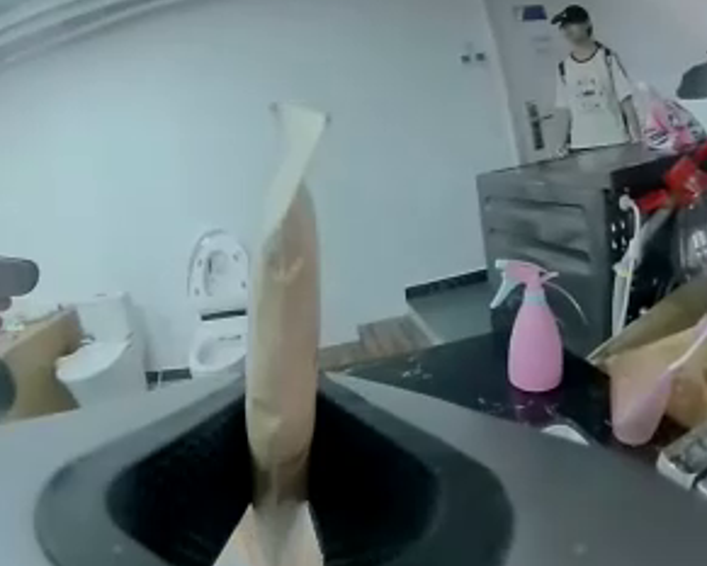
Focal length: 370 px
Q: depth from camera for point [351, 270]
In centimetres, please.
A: Approximately 243.7 cm.
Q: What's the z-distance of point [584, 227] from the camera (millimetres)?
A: Approximately 689 mm.
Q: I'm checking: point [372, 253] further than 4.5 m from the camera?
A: No.
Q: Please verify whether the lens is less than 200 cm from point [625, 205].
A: Yes.
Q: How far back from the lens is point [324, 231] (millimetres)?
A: Approximately 2331 mm.
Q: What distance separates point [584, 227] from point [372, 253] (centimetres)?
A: Approximately 177.7 cm.
